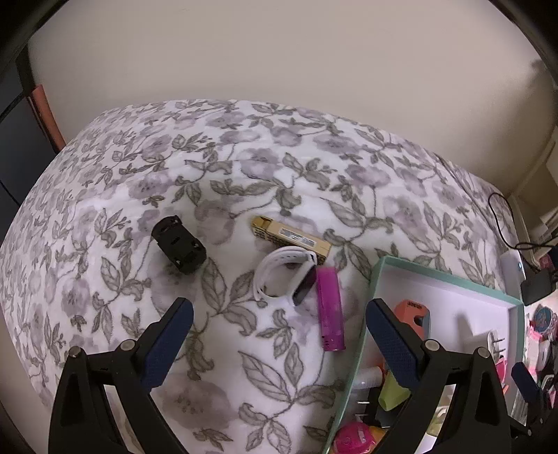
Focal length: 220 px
<question>Point <312, 325> vs point <431, 386>: is the first one farther from the camera?</question>
<answer>Yes</answer>
<question>Please tell me whether point <194, 100> or point <369, 256> is farther from the camera. Answer in a sentence.</question>
<answer>That's point <194, 100>.</answer>
<question>Seen from the camera, which is farther off, point <379, 222> or point <377, 123>? Answer in a sentence.</question>
<answer>Point <377, 123> is the farther one.</answer>
<question>Under 20 cm from the camera, point <244, 144>?</question>
<answer>No</answer>
<question>Next, the distance between point <431, 386> and point <379, 222>. A rough figure will do. Tell me briefly.</question>
<answer>Best guess: 21 cm.</answer>
